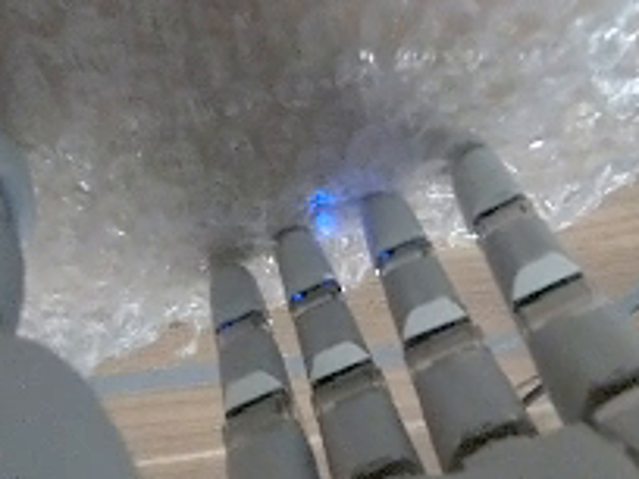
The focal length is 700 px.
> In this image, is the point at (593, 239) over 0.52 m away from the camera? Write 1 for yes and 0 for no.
0
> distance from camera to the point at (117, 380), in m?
roughly 0.249 m
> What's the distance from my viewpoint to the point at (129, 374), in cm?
roughly 24.9 cm
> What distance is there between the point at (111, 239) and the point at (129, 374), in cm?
roughly 10.2 cm
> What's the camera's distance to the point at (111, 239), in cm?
roughly 16.1 cm
